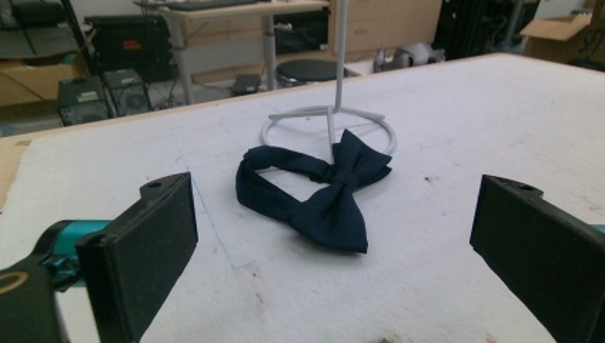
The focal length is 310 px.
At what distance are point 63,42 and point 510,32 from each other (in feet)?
13.390

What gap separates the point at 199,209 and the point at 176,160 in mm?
79

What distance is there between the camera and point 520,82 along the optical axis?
483 millimetres

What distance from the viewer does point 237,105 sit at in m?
0.396

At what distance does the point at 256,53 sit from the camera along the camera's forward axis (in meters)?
1.918

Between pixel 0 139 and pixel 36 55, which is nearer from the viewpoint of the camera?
pixel 0 139

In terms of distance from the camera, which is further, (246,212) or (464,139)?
(464,139)

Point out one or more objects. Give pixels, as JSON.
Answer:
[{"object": "bow tie", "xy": [321, 189]}]

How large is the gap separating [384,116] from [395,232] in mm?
177

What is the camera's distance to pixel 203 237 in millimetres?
201

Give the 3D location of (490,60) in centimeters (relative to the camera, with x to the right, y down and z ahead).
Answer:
(36.2, -21.4, 59.3)

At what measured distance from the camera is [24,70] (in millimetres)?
1829

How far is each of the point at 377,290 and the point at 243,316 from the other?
0.072 metres

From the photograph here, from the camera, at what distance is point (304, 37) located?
8.956 feet

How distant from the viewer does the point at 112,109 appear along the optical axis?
1385mm

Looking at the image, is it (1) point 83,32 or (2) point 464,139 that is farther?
(1) point 83,32

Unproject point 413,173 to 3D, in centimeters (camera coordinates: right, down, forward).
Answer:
(9.5, 0.2, 26.6)

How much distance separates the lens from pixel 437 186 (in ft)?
0.819
